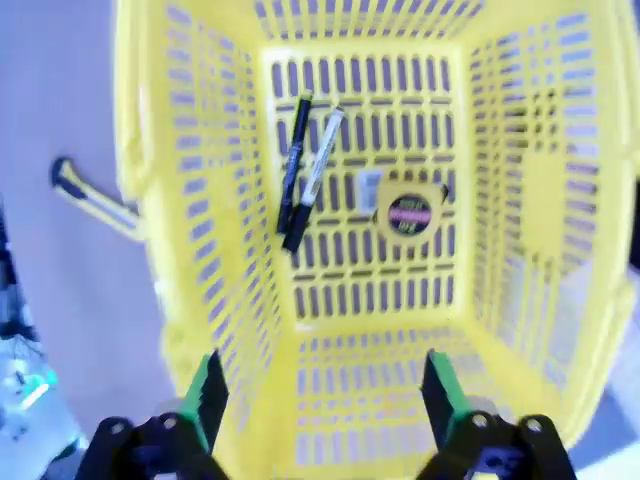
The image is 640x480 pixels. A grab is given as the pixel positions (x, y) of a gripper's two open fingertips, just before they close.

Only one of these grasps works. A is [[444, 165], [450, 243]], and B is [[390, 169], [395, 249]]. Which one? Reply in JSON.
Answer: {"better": "B", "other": "slips"}

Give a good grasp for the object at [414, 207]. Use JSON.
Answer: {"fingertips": [[363, 208], [446, 212]]}

